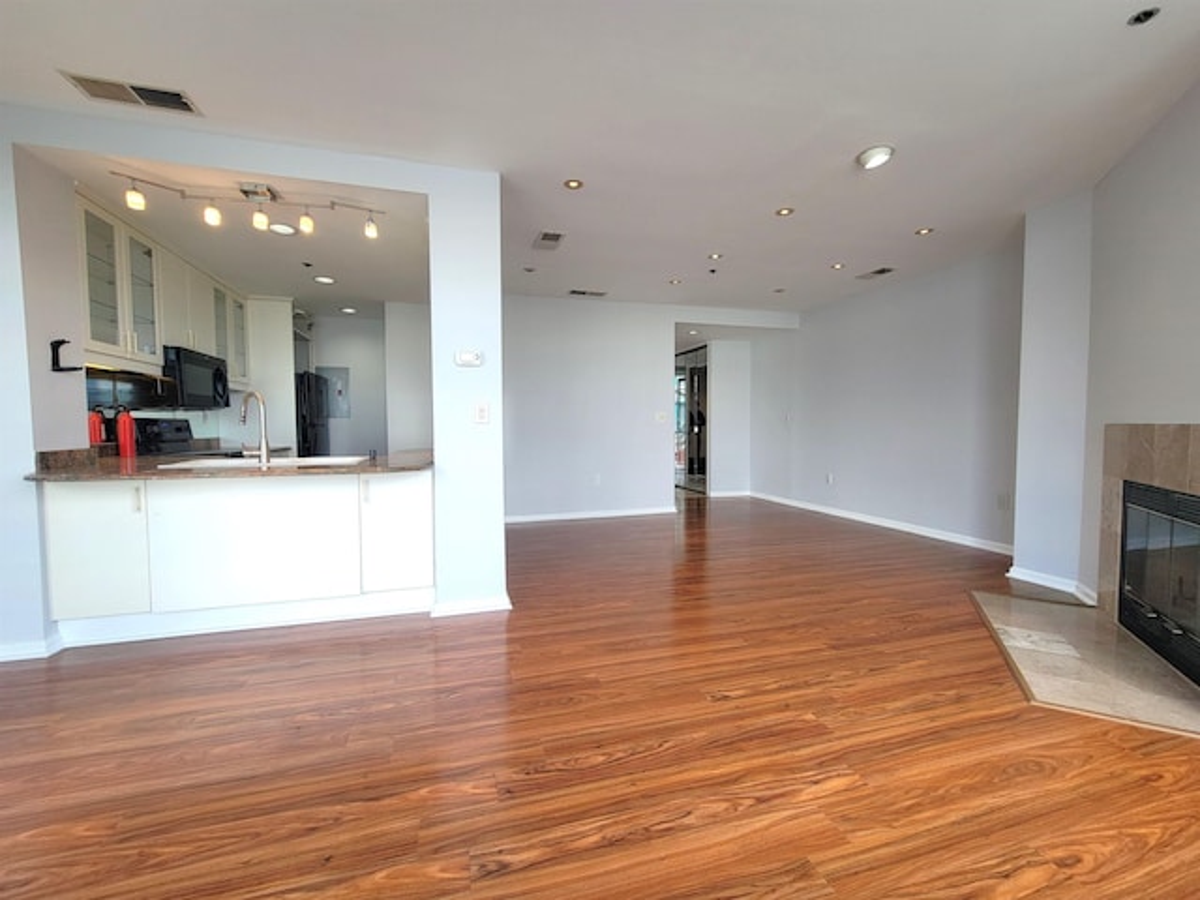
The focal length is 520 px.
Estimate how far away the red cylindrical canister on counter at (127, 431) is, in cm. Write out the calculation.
Endpoints: (124, 410), (127, 458)
Physical size ~ 33.2 cm
Size in pixels = sqrt((127 - 124)**2 + (458 - 410)**2) = 48 px
Depth = focal length * physical size / size in pixels = 520 * 33.2 / 48 = 359.7 cm
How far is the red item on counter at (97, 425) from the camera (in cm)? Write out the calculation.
Endpoints: (95, 409), (98, 445)
Physical size ~ 24.0 cm
Size in pixels = sqrt((98 - 95)**2 + (445 - 409)**2) = 36 px
Depth = focal length * physical size / size in pixels = 520 * 24.0 / 36 = 346.7 cm
